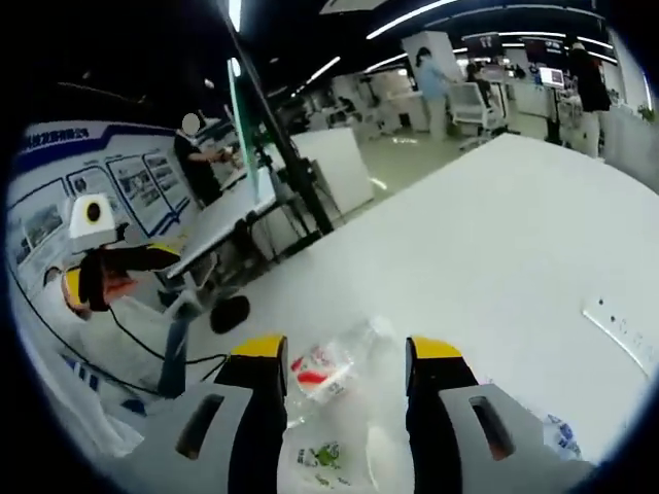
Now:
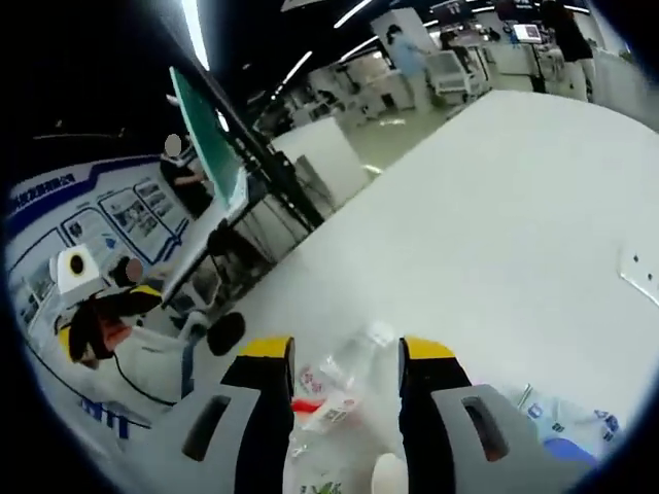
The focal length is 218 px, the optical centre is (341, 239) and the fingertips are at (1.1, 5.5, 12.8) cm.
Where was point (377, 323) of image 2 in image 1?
[376, 317]
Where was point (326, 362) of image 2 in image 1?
[333, 343]
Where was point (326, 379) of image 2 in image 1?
[333, 356]
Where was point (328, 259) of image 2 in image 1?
[336, 262]
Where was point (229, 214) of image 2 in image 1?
[257, 207]
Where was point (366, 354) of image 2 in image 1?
[366, 341]
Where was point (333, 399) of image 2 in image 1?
[336, 375]
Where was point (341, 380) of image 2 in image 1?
[344, 359]
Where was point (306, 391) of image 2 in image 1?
[316, 365]
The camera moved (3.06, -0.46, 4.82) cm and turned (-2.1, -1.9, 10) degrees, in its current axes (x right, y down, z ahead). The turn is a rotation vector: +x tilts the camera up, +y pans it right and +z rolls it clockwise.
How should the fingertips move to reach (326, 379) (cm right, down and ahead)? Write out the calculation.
Match in image 1: (333, 356)
Lens distortion: too large to triangulate
Depth by eye ≈ 14.8 cm
Right of the camera ≈ -1.2 cm
Down from the camera ≈ 11.1 cm
Offset = (right, down, depth) − fingertips = (-1.2, 11.1, 14.8) − (1.1, 5.5, 12.8) = (-2.3, 5.6, 2.0) cm
Between the fingers? no
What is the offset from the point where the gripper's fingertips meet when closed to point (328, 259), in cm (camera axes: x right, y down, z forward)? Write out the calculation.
Match in image 1: (336, 262)
Lens distortion: small
With the camera's turn undone = (336, 262) rotated by (2.1, 1.9, -10) degrees = (347, 254)
Disparity in x = 347 − 328 = 19 px
Pixels from centre = 347 − 341 = 6 px
Depth = (focal length × move right − pixels from centre × move ahead) / disparity = (218 × 3.06 − 6 × 4.82) / 19 = (667.08 − 28.92) / 19 = 638.16 / 19 = 33.6 cm
Right of the camera = (x − centre x) × depth / focal length = (328 − 341) × 33.6 / 218 = -2.0 cm
Down from the camera = (y − centre y) × depth / focal length = (259 − 239) × 33.6 / 218 = 3.1 cm
Offset = (right, down, depth) − fingertips = (-2.0, 3.1, 33.6) − (1.1, 5.5, 12.8) = (-3.1, -2.4, 20.8) cm
Between the fingers? no
